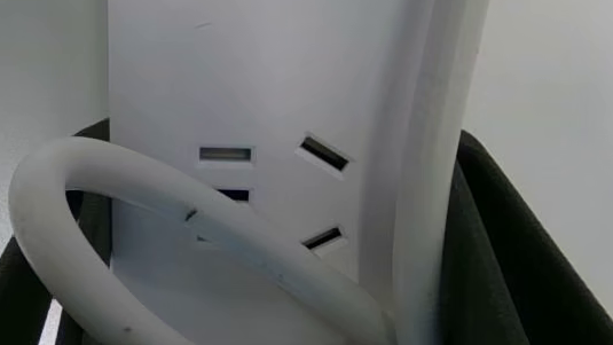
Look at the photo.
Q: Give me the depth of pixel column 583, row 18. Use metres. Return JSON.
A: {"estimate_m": 0.173}
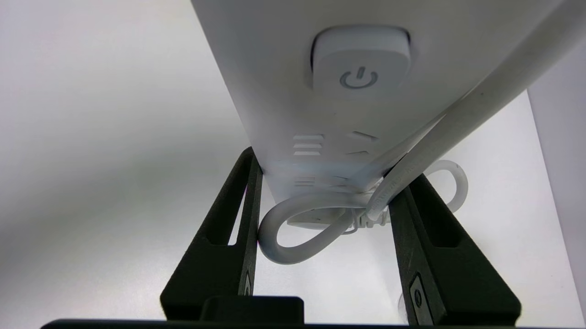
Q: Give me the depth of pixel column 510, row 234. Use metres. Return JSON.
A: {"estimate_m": 0.331}
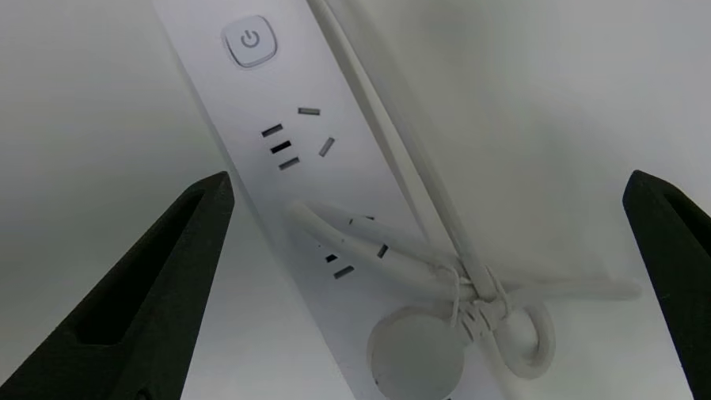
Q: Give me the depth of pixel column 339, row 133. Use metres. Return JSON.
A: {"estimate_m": 0.186}
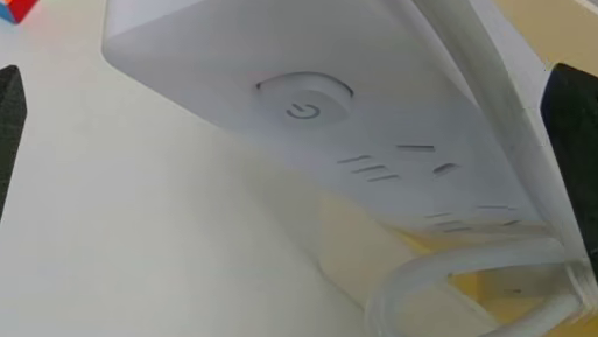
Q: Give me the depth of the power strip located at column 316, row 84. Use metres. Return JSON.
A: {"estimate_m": 0.137}
